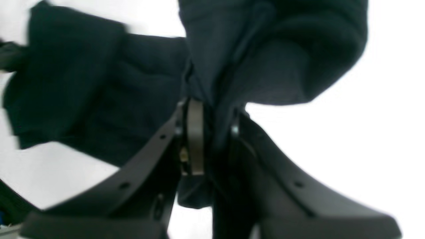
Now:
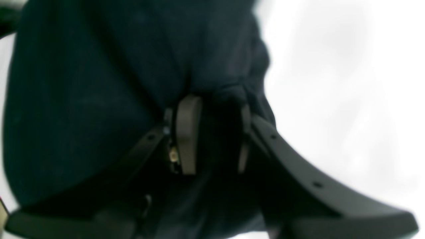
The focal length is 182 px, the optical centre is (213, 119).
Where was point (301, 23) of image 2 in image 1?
[179, 30]
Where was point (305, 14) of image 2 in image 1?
[180, 26]
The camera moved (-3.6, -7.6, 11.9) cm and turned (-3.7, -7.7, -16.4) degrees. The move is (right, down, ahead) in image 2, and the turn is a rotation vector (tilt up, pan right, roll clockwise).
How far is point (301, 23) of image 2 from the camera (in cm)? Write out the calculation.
Match in image 1: (179, 30)
Lens distortion: small
With the camera's turn undone = (179, 30) rotated by (3.7, 7.7, 16.4) degrees = (232, 13)
Shift in x = 232 - 301 = -69 px
Pixels from centre = 232 - 213 = 19 px
Depth = (focal length × move right - pixels from centre × move ahead) / shift = (182 × (-3.6) - 19 × 11.9) / (-69) = (-655.2 - 226.1) / (-69) = -881.3 / (-69) = 12.8 cm
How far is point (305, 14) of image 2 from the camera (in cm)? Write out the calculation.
Match in image 1: (180, 26)
Lens distortion: small
With the camera's turn undone = (180, 26) rotated by (3.7, 7.7, 16.4) degrees = (234, 9)
Shift in x = 234 - 305 = -71 px
Pixels from centre = 234 - 213 = 21 px
Depth = (focal length × move right - pixels from centre × move ahead) / shift = (182 × (-3.6) - 21 × 11.9) / (-71) = (-655.2 - 249.9) / (-71) = -905.1 / (-71) = 12.7 cm
